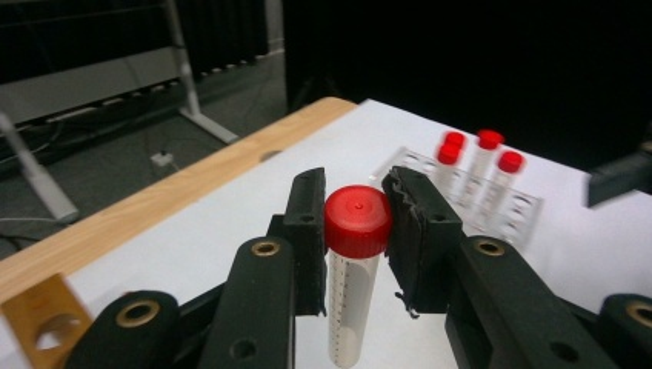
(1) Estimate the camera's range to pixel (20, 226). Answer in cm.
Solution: 120.6cm
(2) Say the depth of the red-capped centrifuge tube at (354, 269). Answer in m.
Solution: 0.096m
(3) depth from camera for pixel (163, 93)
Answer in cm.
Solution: 211.1cm
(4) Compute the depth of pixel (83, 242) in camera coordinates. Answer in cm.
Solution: 38.5cm
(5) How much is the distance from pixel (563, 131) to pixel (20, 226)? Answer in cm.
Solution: 178.4cm
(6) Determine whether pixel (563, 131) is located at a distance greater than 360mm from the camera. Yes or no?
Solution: yes
